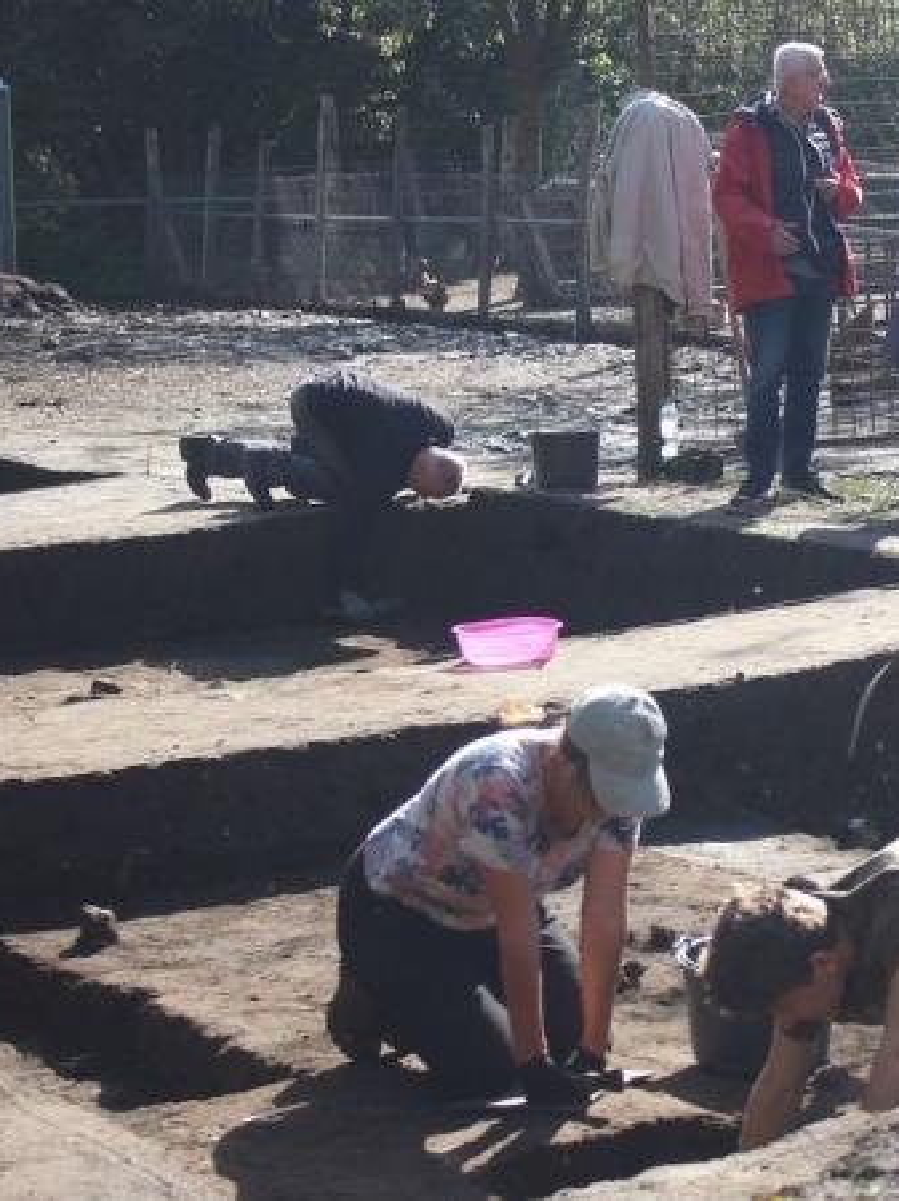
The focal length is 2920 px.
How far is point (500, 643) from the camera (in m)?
9.64
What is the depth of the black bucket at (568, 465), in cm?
1285.2
